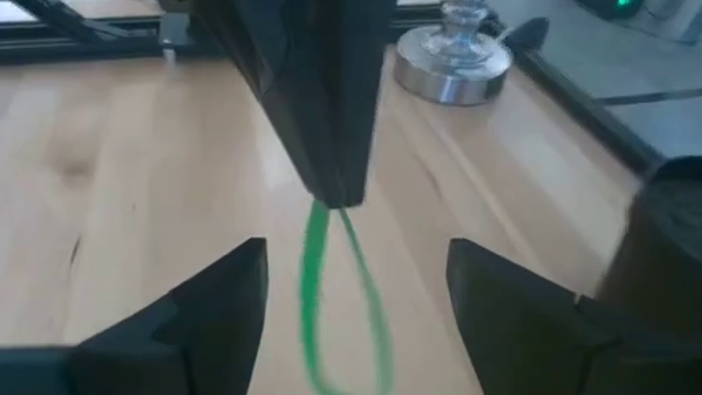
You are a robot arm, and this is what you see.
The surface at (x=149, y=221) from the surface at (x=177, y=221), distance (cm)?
About 2.2 centimetres

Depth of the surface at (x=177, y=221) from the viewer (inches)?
About 13.2 inches

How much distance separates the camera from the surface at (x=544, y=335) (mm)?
About 72 millimetres

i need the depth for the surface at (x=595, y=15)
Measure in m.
About 3.182 metres

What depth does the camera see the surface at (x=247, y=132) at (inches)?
About 16.8 inches

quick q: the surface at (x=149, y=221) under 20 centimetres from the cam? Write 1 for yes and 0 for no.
0

